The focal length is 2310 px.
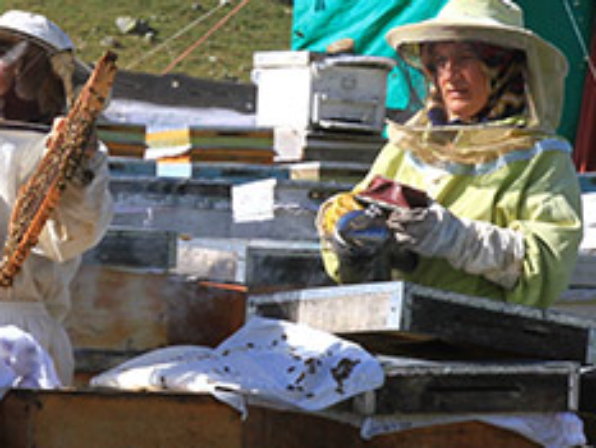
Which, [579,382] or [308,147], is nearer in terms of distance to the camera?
[579,382]

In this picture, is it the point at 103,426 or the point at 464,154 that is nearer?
the point at 103,426

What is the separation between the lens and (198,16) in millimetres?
43564

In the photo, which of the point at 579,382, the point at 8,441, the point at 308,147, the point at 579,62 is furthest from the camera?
the point at 579,62

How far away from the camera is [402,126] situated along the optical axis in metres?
7.23

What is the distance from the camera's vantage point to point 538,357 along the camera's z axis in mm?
6558

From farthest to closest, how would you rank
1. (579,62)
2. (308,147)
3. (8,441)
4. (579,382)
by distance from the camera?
(579,62) > (308,147) > (579,382) > (8,441)

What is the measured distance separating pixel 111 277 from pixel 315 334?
1.34 meters

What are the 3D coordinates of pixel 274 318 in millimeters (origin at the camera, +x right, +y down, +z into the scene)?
(-68, 279, 6831)

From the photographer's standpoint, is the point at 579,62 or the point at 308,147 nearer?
the point at 308,147

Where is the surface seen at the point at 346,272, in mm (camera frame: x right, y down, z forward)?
(141, 142, 6772)

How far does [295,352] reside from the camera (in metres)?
6.08

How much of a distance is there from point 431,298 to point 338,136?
25.4ft

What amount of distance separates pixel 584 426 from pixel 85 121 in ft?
6.09

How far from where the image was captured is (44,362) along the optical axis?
6137 mm

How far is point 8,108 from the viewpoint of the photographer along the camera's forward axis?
652cm

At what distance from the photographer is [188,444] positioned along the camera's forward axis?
226 inches

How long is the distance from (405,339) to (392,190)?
46cm

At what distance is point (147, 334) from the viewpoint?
7441 millimetres

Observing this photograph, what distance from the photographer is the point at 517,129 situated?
7.01 metres

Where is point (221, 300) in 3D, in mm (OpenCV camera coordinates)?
(-249, 250, 7525)

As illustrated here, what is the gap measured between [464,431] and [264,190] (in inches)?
139

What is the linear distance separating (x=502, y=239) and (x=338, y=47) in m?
8.17
